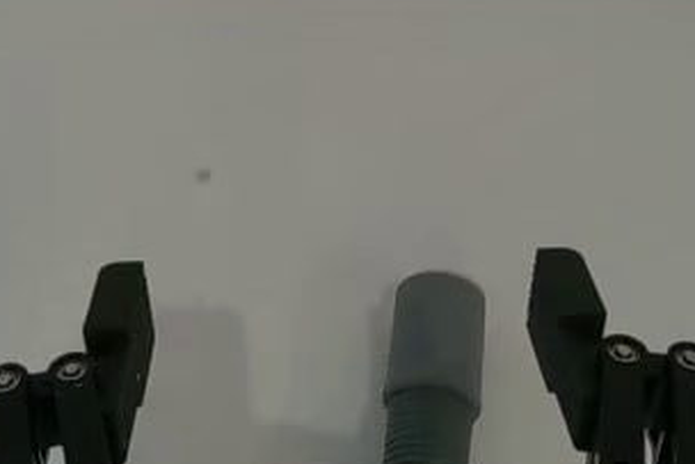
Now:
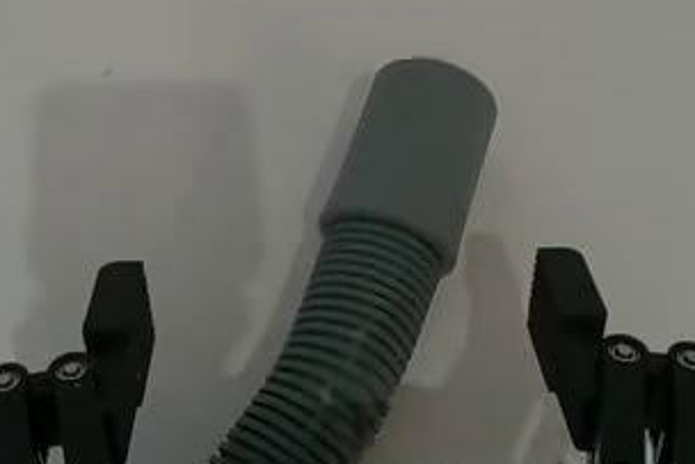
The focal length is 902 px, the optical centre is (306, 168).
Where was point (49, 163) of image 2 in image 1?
[161, 378]
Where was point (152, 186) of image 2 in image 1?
[237, 393]
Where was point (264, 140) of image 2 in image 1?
[318, 355]
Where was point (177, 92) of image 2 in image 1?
[252, 321]
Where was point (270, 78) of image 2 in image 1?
[321, 308]
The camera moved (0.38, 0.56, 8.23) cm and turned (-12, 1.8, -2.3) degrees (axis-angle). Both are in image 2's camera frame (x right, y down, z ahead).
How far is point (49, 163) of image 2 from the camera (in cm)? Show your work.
In image 1: (161, 378)
Lens distortion: small
Corrected for the turn = (161, 378) rotated by (12, -1.8, 2.3) degrees = (131, 180)
Parallax in x = 131 − 49 = 82 px
Pixels from centre = 131 − 306 = -175 px
Depth = (focal length × move right − pixels from centre × move ahead) / parallax = (902 × 0.38 − (-175) × 8.23) / 82 = (342.76 − (-1440.25)) / 82 = 1783.01 / 82 = 21.7 cm
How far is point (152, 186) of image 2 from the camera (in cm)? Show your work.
In image 1: (237, 393)
Lens distortion: small
Corrected for the turn = (237, 393) rotated by (12, -1.8, 2.3) degrees = (206, 197)
Parallax in x = 206 − 152 = 54 px
Pixels from centre = 206 − 306 = -100 px
Depth = (focal length × move right − pixels from centre × move ahead) / parallax = (902 × 0.38 − (-100) × 8.23) / 54 = (342.76 − (-823)) / 54 = 1165.76 / 54 = 21.6 cm
